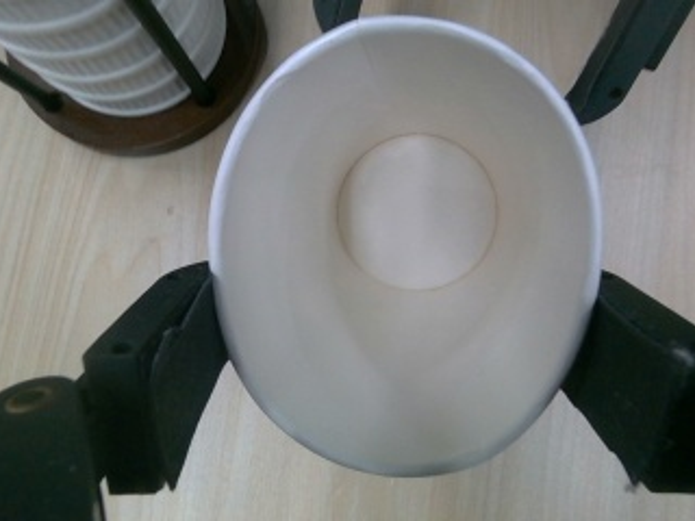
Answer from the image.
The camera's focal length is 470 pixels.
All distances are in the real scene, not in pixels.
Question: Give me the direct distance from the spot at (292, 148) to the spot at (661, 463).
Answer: 8.4 cm

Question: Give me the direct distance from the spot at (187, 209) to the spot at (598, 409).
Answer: 16.9 cm

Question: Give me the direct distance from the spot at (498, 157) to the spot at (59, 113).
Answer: 17.9 cm

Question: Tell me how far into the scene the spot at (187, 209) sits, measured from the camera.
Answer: 20.0 cm

